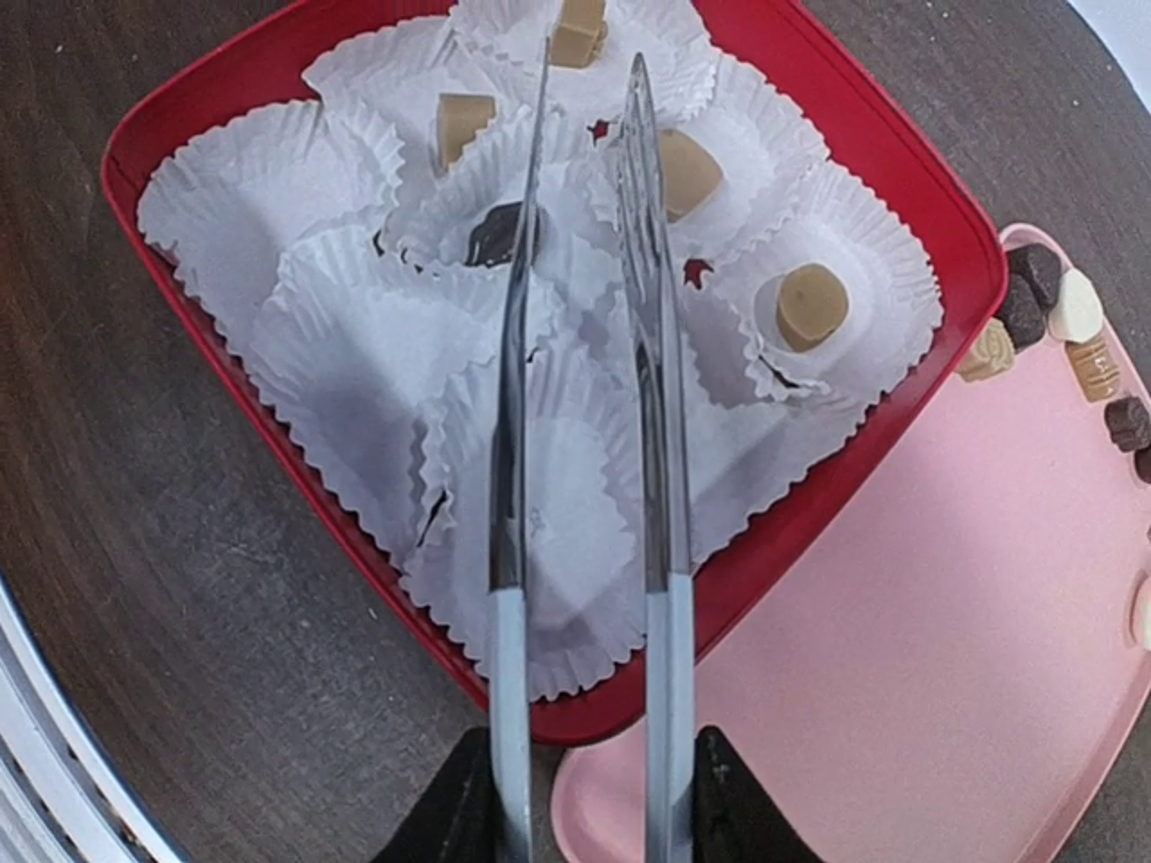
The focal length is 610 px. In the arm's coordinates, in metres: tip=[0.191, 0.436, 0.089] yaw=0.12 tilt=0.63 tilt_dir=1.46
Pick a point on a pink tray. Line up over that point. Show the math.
Pink tray: pixel (932, 691)
Spot straight below the gripper: (575, 718)
Error right in the image ≈ 0.134 m
Error up in the image ≈ -0.024 m (measured in the arm's xy plane; from this camera angle, the point appears above the landing spot)
Image right, in the arm's axes = (cos(yaw), sin(yaw)) = (cos(0.12), sin(0.12)) = (0.993, 0.120)
Image up, in the arm's axes = (-sin(yaw), cos(yaw)) = (-0.120, 0.993)
Move = error right × image right + error up × image up = 0.134 × (0.993, 0.120) + (-0.024) × (-0.120, 0.993) = (0.136, -0.008) m
New position = tip + move = (0.191, 0.436) + (0.136, -0.008) = (0.327, 0.428) m
Length of the move = √(0.136² + (-0.008)²) = 0.136 m
Lined up before the move (within 0.02 m)? 0.136 ≥ 0.02, so no
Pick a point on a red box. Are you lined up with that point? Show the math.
Red box: pixel (774, 35)
Spot straight below the gripper: (575, 718)
Error right in the image ≈ 0.065 m
Error up in the image ≈ 0.186 m
Image right, in the arm's axes = (cos(yaw), sin(yaw)) = (cos(0.12), sin(0.12)) = (0.993, 0.120)
Image up, in the arm's axes = (-sin(yaw), cos(yaw)) = (-0.120, 0.993)
Move = error right × image right + error up × image up = 0.065 × (0.993, 0.120) + 0.186 × (-0.120, 0.993) = (0.042, 0.192) m
New position = tip + move = (0.191, 0.436) + (0.042, 0.192) = (0.233, 0.628) m
Length of the move = √(0.042² + 0.192²) = 0.197 m
Lined up (within 0.02 m)? 0.197 ≥ 0.02, so no
